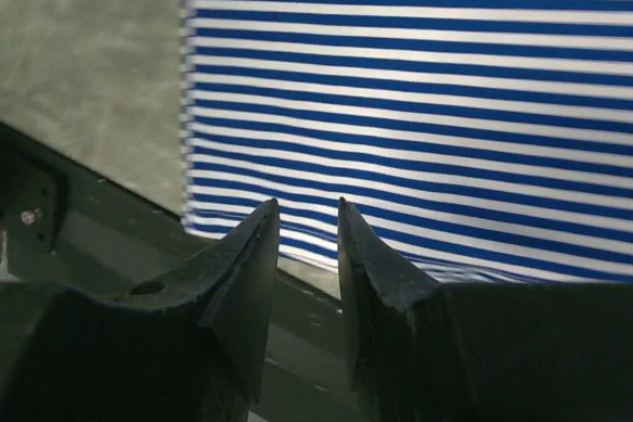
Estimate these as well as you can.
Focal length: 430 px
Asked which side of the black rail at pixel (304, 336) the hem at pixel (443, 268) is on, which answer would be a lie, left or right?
Left.
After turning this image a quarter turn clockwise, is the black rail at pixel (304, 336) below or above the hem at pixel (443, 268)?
Above.
